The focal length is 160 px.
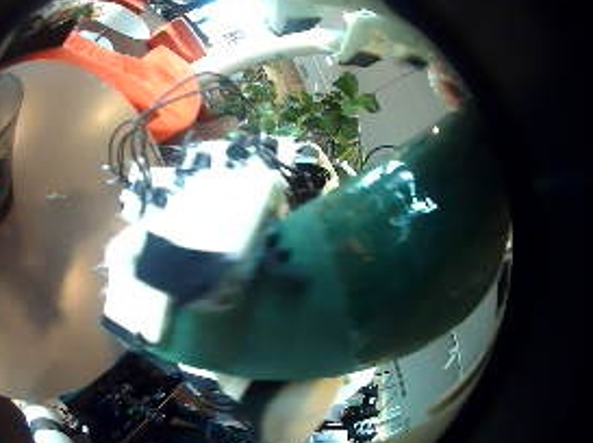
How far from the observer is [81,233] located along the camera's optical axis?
13.3 cm

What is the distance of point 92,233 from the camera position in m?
0.162

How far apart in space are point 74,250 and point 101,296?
126mm

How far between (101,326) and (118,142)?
0.530 m

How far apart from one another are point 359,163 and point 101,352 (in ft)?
7.123

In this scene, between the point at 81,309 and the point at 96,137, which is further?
the point at 96,137

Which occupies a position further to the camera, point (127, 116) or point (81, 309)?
point (127, 116)

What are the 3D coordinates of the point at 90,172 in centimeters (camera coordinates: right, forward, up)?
(-45.6, 16.6, 14.9)

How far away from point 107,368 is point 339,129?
6.650ft

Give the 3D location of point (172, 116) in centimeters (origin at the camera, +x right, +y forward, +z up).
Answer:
(-97.4, 103.7, 101.9)

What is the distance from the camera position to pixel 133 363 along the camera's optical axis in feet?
0.640

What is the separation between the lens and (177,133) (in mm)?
1162

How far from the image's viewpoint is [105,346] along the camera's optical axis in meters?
0.114

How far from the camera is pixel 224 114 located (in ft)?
8.676

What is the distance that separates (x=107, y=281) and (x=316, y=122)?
2.069m

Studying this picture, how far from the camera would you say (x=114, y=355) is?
0.413 ft

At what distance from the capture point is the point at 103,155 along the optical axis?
205mm

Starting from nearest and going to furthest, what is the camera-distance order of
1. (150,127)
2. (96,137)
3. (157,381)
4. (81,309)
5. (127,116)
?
(81,309) → (96,137) → (157,381) → (127,116) → (150,127)

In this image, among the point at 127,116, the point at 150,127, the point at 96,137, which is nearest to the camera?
the point at 96,137

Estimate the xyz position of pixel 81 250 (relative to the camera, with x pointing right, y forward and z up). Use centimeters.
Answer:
(-42.2, 12.7, -4.8)

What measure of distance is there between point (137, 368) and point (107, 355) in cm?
18.5

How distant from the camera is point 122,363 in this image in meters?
0.160
